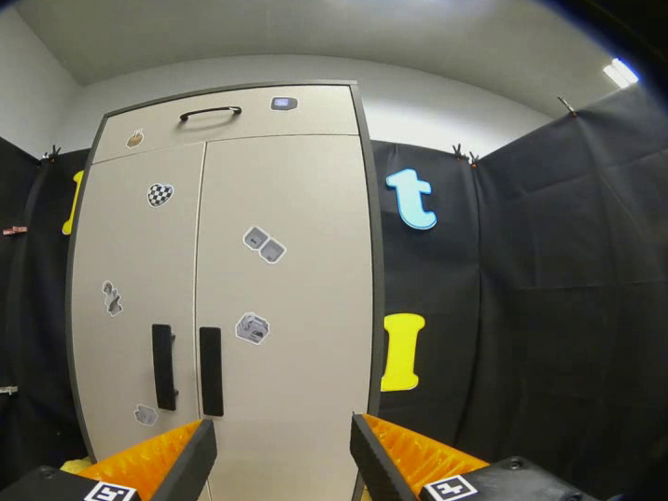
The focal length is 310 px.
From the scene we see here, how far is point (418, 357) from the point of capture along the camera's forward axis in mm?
1044

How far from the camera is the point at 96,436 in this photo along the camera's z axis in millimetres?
289

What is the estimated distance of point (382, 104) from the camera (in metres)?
1.472

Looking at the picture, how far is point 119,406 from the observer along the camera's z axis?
31.2 centimetres

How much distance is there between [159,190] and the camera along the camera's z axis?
0.409 metres

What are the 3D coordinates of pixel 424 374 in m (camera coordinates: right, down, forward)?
(0.375, 0.524, 1.034)

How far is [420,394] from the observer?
3.333 feet

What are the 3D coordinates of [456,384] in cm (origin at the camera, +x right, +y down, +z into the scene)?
(53.3, 59.0, 104.3)

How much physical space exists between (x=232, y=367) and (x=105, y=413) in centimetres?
25.8

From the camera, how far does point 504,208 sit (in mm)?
1083

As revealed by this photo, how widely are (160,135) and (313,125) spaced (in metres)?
0.275

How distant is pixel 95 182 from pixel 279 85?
0.413 meters

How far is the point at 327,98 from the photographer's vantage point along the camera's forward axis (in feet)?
1.660

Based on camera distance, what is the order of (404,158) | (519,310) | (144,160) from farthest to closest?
1. (404,158)
2. (519,310)
3. (144,160)

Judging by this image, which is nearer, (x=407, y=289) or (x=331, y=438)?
(x=331, y=438)

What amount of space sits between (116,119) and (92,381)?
58.7 cm

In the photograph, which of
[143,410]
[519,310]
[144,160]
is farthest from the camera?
[519,310]

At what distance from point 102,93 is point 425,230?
203.9 cm

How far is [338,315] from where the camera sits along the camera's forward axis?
38.9 cm

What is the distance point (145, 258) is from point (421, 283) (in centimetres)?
96.1

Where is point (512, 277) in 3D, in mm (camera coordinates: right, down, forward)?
(687, 89, 992)

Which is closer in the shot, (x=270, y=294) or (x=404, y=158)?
(x=270, y=294)

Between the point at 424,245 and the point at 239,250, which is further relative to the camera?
the point at 424,245
